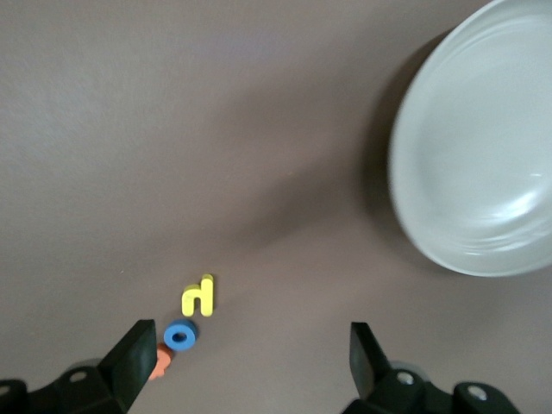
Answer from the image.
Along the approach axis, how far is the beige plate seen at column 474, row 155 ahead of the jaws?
For the fingertips to be even with the beige plate seen at column 474, row 155, the arm must advance 3.6 in.

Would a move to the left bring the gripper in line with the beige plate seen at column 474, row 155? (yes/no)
No

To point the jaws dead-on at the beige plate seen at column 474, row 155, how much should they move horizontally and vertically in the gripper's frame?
In the end effector's frame, pointing the fingers straight at the beige plate seen at column 474, row 155 calls for a shift of 6.2 in to the right and 3.5 in up.

